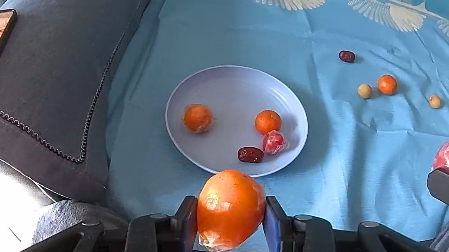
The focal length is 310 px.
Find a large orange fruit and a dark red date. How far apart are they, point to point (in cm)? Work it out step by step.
Large orange fruit: pixel (230, 202), depth ≈ 13.3 cm
Dark red date: pixel (246, 153), depth ≈ 39.0 cm
Offset across the image ≈ 1.9 cm
Depth offset = 39.0 - 13.3 = 25.7 cm
Total distance = √(offset across the image² + depth offset²) = √(1.9² + 25.7²) = 25.8 cm
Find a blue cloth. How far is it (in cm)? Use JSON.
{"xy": [364, 163], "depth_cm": 41.9}
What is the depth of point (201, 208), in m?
0.14
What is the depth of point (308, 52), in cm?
56.1
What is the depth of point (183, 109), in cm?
43.0
